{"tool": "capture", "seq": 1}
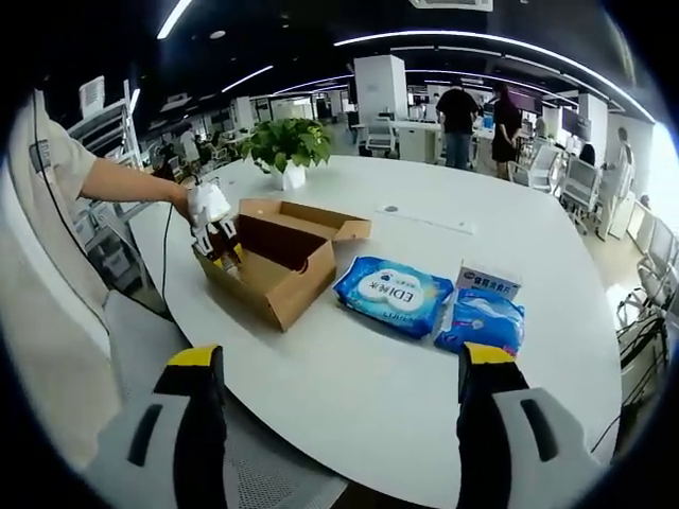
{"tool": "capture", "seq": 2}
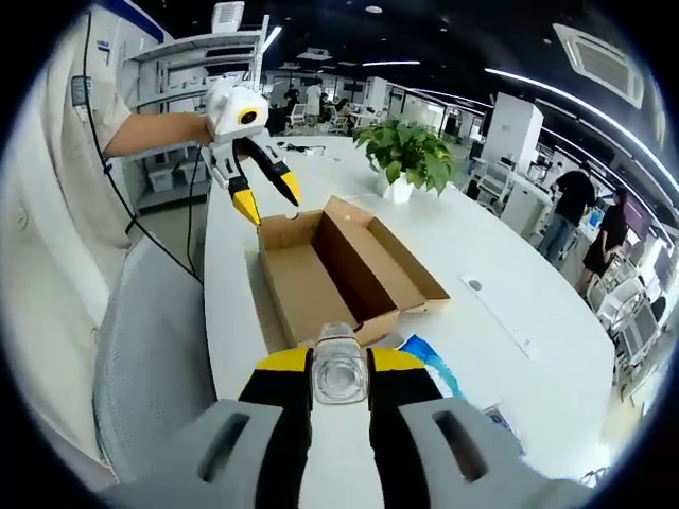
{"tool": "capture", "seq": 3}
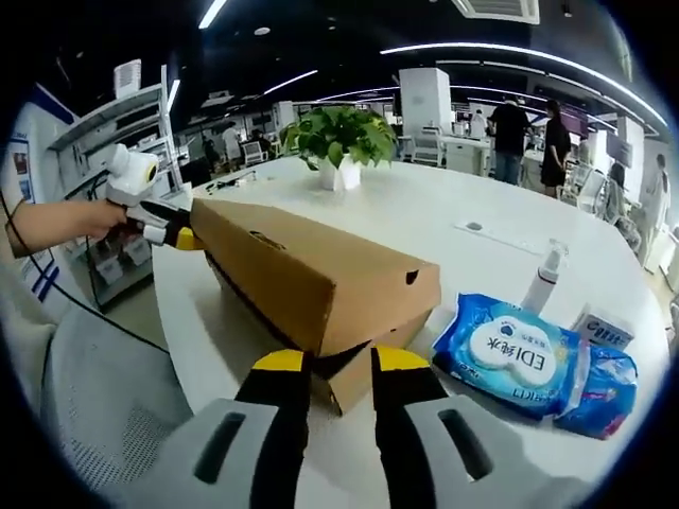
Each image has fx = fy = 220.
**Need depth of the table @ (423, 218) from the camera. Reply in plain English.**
Looks like 506 mm.

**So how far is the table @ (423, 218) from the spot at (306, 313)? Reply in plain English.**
468 mm or so.

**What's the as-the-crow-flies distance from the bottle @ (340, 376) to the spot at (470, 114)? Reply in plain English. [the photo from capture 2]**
Best guess: 6780 mm.

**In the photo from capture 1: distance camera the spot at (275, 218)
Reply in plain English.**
Roughly 593 mm.

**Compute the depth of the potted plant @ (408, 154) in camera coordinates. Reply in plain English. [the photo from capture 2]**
Roughly 650 mm from the viewpoint.

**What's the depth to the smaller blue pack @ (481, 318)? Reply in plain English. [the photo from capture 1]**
It's about 248 mm away.

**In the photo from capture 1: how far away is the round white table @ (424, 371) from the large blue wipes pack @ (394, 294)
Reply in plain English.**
Just about 130 mm.

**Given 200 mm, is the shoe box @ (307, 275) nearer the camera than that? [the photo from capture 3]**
yes

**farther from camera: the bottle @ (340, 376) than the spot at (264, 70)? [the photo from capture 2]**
no

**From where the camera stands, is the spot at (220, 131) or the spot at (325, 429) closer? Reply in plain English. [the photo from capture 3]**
It looks like the spot at (325, 429) is nearer.

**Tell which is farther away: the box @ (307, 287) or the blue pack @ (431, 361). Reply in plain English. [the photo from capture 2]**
The box lies farther out.

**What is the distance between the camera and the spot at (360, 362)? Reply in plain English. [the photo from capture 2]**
It's roughly 100 mm from the lens.

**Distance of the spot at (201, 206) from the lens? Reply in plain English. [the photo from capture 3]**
Estimated at 240 mm.

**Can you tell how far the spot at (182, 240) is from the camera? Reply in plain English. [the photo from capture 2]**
Roughly 1628 mm.

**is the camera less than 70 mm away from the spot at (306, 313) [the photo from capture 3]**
no

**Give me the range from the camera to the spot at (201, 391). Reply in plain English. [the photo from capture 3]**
The camera is 184 mm from the spot at (201, 391).

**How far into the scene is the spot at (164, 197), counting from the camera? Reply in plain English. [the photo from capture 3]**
Somewhere near 1557 mm.

